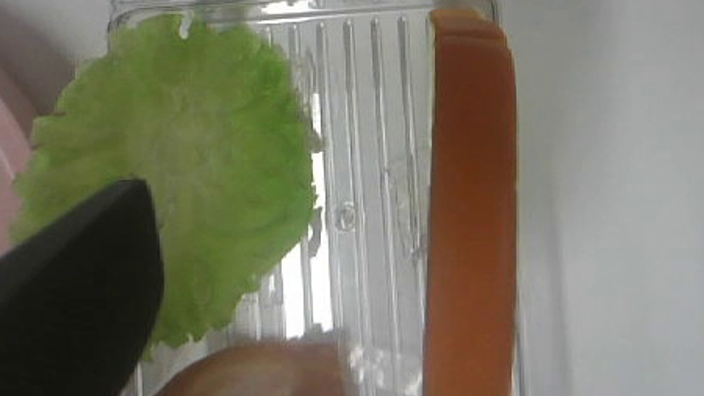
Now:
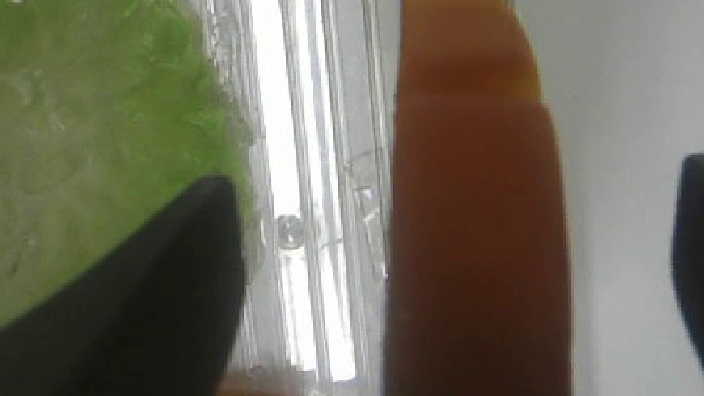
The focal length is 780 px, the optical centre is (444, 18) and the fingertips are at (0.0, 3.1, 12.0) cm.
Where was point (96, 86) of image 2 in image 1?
[219, 104]
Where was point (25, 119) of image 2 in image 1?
[177, 121]
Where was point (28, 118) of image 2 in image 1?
[178, 120]
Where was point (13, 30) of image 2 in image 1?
[177, 58]
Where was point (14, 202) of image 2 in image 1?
[164, 179]
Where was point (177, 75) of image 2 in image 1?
[271, 100]
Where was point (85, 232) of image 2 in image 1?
[204, 208]
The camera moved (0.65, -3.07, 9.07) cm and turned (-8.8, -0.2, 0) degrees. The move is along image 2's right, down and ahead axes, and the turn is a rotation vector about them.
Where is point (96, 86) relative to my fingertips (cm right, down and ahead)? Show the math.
Match in image 1: (219, 104)
Lens distortion: small
Without the rotation = (219, 104) rotated by (8.8, 0.2, 0) degrees = (223, -16)
Shift in x = 223 - 96 = 127 px
Pixels from centre = 223 - 444 = -221 px
Depth = (focal length * move right - pixels from centre * move ahead) / shift = (780 * 0.65 - (-221) * 9.07) / 127 = (507 - (-2004.47)) / 127 = 2511.47 / 127 = 19.8 cm
Right of the camera = (x - centre x) * depth / focal length = (96 - 444) * 19.8 / 780 = -8.8 cm
Down from the camera = (y - centre y) * depth / focal length = (86 - 18) * 19.8 / 780 = 1.7 cm
From the fingertips = (right, down, depth) - fingertips = (-8.8, 1.7, 19.8) - (0.0, 3.1, 12.0) = (-8.8, -1.4, 7.8) cm
Would the fingertips close on that exact spot? no
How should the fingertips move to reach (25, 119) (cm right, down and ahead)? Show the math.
Match in image 1: (177, 121)
Lens distortion: small
Without the rotation = (177, 121) rotated by (8.8, 0.2, 0) degrees = (182, 1)
Shift in x = 182 - 25 = 157 px
Pixels from centre = 182 - 444 = -262 px
Depth = (focal length * move right - pixels from centre * move ahead) / shift = (780 * 0.65 - (-262) * 9.07) / 157 = (507 - (-2376.34)) / 157 = 2883.34 / 157 = 18.4 cm
Right of the camera = (x - centre x) * depth / focal length = (25 - 444) * 18.4 / 780 = -9.9 cm
Down from the camera = (y - centre y) * depth / focal length = (119 - 18) * 18.4 / 780 = 2.4 cm
From the fingertips = (right, down, depth) - fingertips = (-9.9, 2.4, 18.4) - (0.0, 3.1, 12.0) = (-9.9, -0.7, 6.4) cm
Would the fingertips close on that exact spot? no
